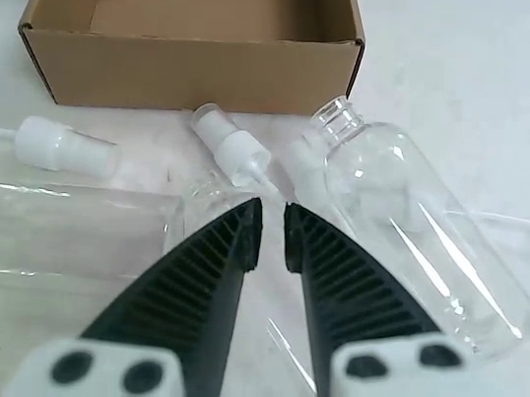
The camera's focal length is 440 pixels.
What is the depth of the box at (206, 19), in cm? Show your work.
True size ≈ 16.0 cm
Edge pixels: (21, 19), (360, 19)
Size in pixels = 360 - 21 = 339 px
Depth = focal length · true size / size in pixels = 440 · 16.0 / 339 = 20.8 cm
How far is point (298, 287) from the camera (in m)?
0.200
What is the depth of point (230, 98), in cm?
24.0
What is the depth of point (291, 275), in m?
0.203
